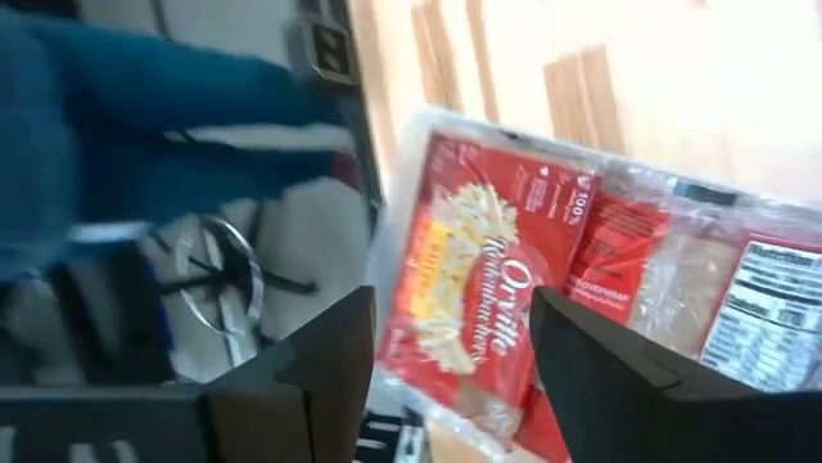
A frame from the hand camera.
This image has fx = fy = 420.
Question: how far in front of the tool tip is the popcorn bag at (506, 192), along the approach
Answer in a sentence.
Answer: Projected onto the approach axis, the distance from the fingertips to the popcorn bag at (506, 192) comes to 12.6 cm.

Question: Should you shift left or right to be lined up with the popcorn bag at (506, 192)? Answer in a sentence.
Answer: With respect to the fingers, the popcorn bag at (506, 192) is located on the right.

